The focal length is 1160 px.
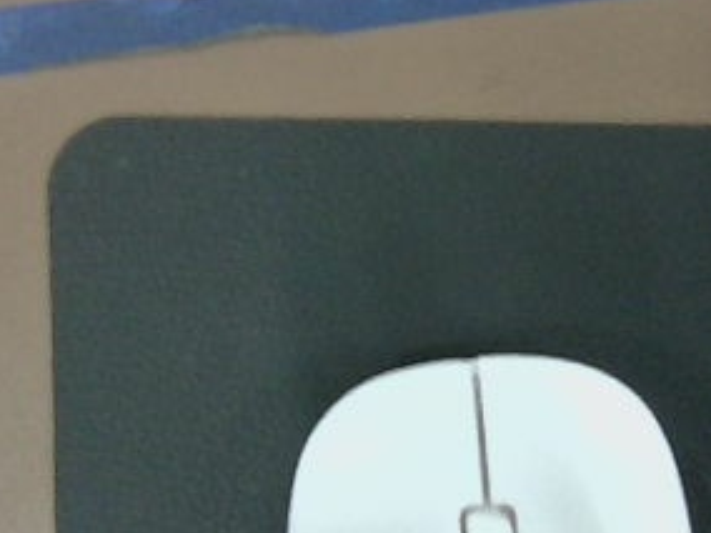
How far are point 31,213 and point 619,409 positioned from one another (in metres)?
0.093

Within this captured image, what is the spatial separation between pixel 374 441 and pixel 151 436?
0.037 meters

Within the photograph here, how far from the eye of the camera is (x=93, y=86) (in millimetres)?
182

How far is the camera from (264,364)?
180 mm

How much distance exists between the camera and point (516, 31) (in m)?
0.177

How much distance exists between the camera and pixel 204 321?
0.591ft

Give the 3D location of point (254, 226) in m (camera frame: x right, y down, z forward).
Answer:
(-0.015, -0.006, 0.180)

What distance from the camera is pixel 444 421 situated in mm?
165

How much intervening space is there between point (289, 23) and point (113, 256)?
4.4 centimetres

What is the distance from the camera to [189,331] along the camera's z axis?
0.180m

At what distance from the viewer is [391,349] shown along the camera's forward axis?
17.8 centimetres

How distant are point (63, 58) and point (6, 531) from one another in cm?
7.3

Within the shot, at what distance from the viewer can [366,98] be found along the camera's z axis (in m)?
0.179

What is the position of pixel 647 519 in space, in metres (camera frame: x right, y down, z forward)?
(0.042, 0.037, 0.162)

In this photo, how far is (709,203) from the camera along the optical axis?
175mm

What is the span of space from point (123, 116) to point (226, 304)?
3.2cm

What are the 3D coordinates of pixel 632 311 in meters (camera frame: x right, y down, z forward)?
(0.043, 0.007, 0.176)

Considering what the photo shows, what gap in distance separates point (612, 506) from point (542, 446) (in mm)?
13
